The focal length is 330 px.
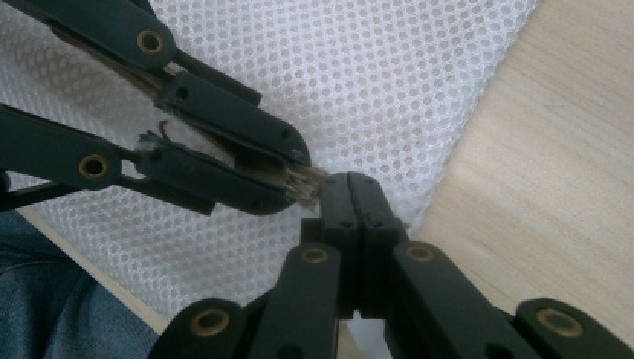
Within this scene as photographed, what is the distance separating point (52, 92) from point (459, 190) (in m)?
0.16

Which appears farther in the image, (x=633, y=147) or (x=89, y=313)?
(x=89, y=313)

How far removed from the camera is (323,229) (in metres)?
0.07

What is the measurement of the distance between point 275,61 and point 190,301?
88 mm

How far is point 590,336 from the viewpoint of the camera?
0.162 ft

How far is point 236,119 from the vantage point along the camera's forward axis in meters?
0.08

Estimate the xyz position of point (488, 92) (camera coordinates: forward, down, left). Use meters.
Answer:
(0.110, -0.029, -0.057)

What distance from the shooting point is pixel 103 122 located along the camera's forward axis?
0.13 metres

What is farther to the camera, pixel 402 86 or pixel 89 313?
pixel 89 313

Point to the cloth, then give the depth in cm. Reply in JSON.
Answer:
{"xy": [359, 80], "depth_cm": 11.3}

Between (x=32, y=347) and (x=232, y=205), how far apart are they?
0.19m

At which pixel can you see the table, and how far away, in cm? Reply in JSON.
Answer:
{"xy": [558, 170], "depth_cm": 10.7}

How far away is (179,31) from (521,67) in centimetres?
12.1

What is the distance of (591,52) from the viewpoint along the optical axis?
0.11 metres

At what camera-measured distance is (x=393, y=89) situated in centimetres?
11.1

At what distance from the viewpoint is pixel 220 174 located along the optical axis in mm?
84

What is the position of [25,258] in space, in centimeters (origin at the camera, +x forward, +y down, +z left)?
(21.5, 5.2, 19.1)

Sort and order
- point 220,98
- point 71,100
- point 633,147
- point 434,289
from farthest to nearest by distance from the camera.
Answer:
point 71,100 → point 633,147 → point 220,98 → point 434,289

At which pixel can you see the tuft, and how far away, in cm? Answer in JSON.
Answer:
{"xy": [304, 182], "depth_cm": 10.2}

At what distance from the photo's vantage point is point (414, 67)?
0.11m
